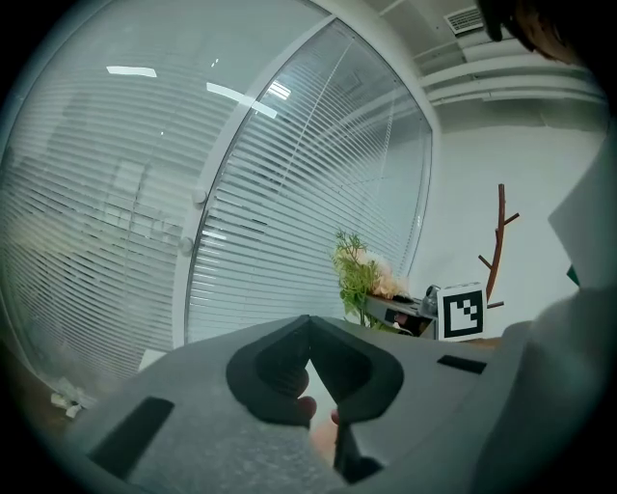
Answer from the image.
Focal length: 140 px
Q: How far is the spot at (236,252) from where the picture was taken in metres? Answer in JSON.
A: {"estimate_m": 0.338}
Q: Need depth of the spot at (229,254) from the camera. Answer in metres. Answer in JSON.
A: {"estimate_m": 0.329}
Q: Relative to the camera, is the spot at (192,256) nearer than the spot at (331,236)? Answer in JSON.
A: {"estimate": true}
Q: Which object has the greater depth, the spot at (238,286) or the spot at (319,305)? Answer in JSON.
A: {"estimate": "spot at (319,305)"}
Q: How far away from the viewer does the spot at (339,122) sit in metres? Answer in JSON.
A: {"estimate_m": 0.411}
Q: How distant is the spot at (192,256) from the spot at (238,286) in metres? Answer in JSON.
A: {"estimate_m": 0.138}
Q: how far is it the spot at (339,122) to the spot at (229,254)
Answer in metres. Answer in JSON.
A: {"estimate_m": 0.548}
